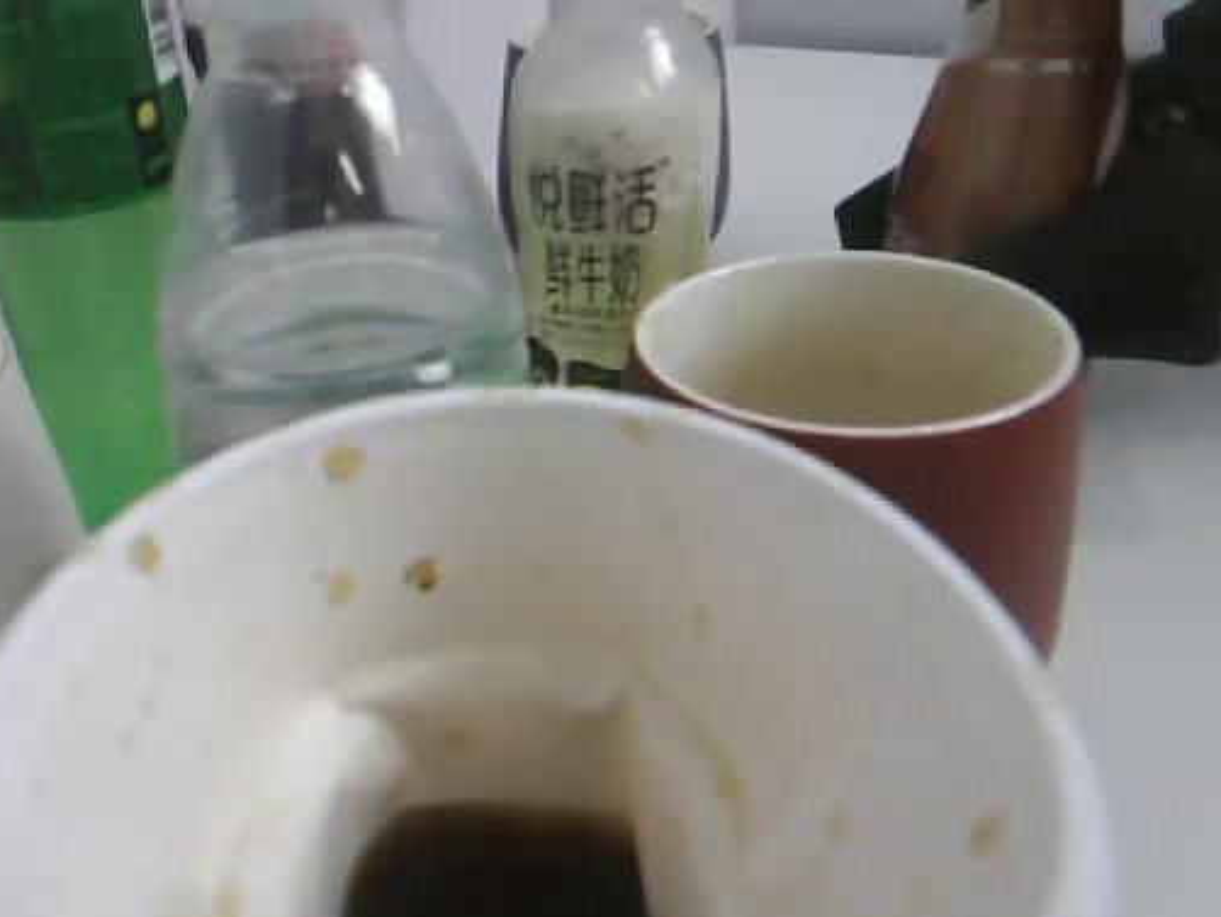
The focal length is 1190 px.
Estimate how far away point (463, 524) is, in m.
0.102
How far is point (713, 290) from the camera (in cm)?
24.7
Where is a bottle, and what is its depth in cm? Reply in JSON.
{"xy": [339, 256], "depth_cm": 17.1}
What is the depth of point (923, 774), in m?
0.082
